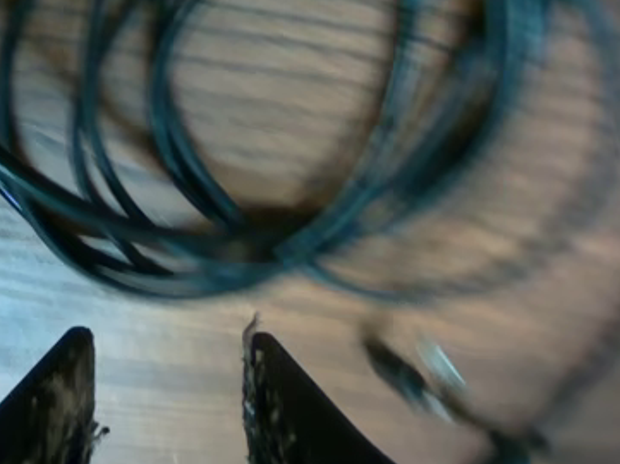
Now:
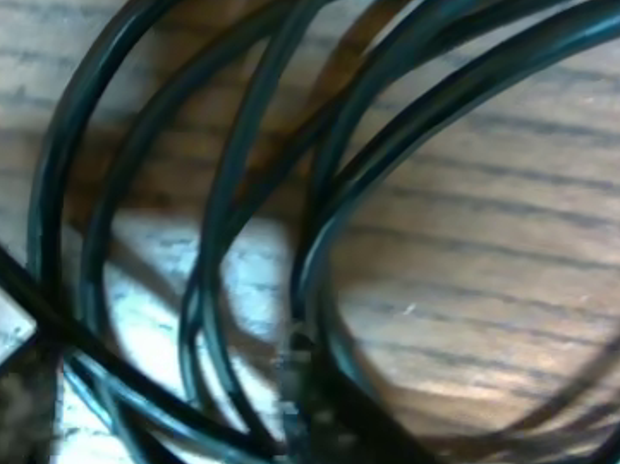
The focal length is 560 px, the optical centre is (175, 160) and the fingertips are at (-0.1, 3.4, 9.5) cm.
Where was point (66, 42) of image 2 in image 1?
out of view
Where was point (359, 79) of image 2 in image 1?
out of view
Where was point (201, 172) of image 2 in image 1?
[71, 17]
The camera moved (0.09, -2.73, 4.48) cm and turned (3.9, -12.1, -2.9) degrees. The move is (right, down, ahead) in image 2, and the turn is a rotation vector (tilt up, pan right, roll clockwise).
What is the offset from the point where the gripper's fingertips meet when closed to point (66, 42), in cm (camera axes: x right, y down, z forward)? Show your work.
Match in image 1: out of view, so can't triangulate
Depth by eye ≈ 8.7 cm
Right of the camera = (x - centre x) * depth / focal length = (66 - 175) * 8.7 / 560 = -1.7 cm
Down from the camera = (y - centre y) * depth / focal length = (42 - 160) * 8.7 / 560 = -1.8 cm
From the fingertips = (right, down, depth) - fingertips = (-1.7, -1.8, 8.7) - (-0.1, 3.4, 9.5) = (-1.6, -5.2, -0.8) cm
Would the fingertips close on that exact spot? no
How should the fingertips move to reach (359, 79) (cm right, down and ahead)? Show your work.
Match in image 1: out of view, so can't triangulate
Depth by eye ≈ 8.2 cm
Right of the camera = (x - centre x) * depth / focal length = (359 - 175) * 8.2 / 560 = 2.7 cm
Down from the camera = (y - centre y) * depth / focal length = (79 - 160) * 8.2 / 560 = -1.2 cm
From the fingertips = (right, down, depth) - fingertips = (2.7, -1.2, 8.2) - (-0.1, 3.4, 9.5) = (2.8, -4.6, -1.3) cm
Would the fingertips close on that exact spot? no
